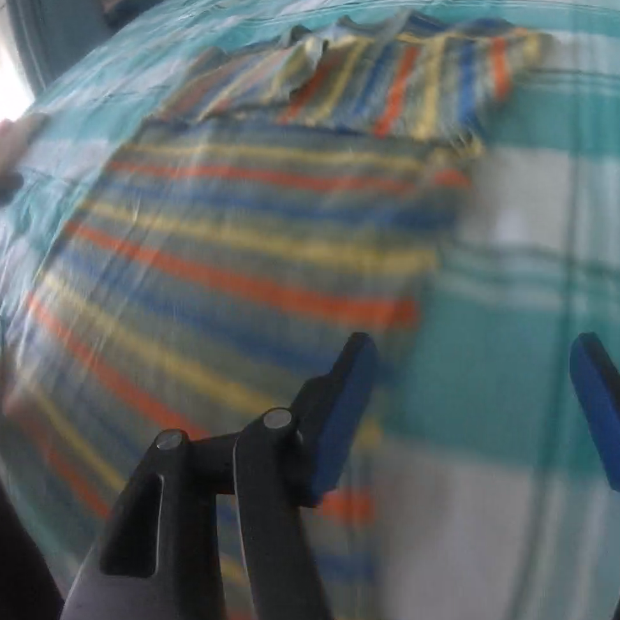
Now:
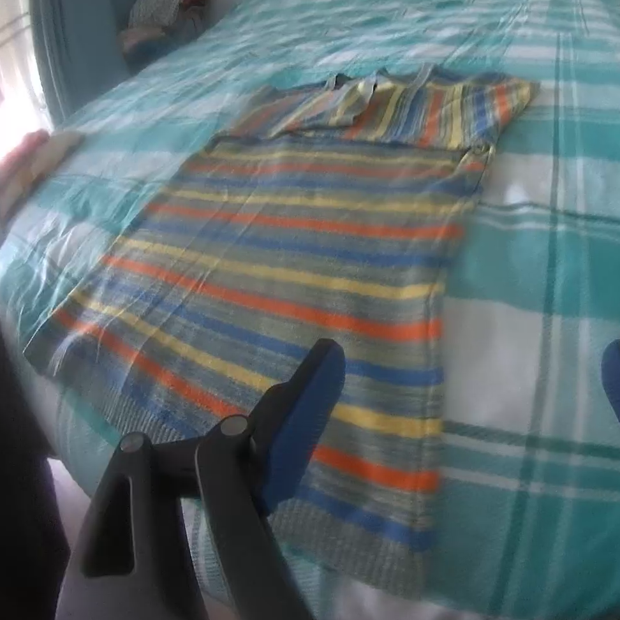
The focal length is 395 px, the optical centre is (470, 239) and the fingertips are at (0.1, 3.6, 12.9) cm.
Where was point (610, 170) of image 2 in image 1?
out of view
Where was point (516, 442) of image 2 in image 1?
out of view
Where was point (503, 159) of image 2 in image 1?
[495, 159]
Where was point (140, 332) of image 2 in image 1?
[51, 417]
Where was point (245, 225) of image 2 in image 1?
[142, 272]
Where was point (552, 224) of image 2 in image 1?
[568, 295]
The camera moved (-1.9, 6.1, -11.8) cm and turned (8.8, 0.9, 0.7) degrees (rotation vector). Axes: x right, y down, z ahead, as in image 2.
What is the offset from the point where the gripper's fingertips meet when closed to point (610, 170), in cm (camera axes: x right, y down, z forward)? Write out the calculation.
Same point in image 1: out of view, so can't triangulate
Depth ≈ 33.2 cm
Right of the camera ≈ 12.5 cm
Down from the camera ≈ -6.1 cm
Offset = (right, down, depth) − fingertips = (12.5, -6.1, 33.2) − (0.1, 3.6, 12.9) = (12.4, -9.7, 20.3) cm
Between the fingers? no
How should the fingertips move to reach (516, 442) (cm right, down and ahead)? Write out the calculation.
Same point in image 1: out of view, so can't triangulate
Depth ≈ 17.4 cm
Right of the camera ≈ 2.3 cm
Down from the camera ≈ 10.0 cm
Offset = (right, down, depth) − fingertips = (2.3, 10.0, 17.4) − (0.1, 3.6, 12.9) = (2.2, 6.4, 4.5) cm
Between the fingers? no
